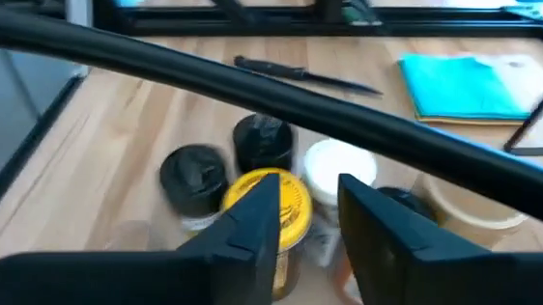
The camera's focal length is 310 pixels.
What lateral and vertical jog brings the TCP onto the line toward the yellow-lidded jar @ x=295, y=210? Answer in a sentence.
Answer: The gripper is lined up with the yellow-lidded jar @ x=295, y=210 once it moves 0.1 inches left and 1.8 inches down.
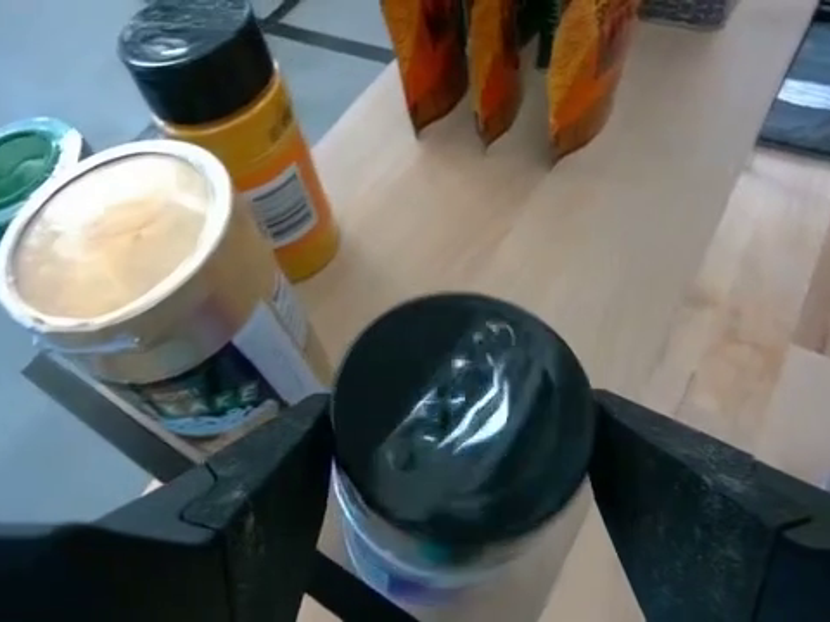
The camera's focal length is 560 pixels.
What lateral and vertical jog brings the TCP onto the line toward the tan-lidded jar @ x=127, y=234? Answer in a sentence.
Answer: The gripper is lined up with the tan-lidded jar @ x=127, y=234 once it moves 2.9 inches left and 1.1 inches up.
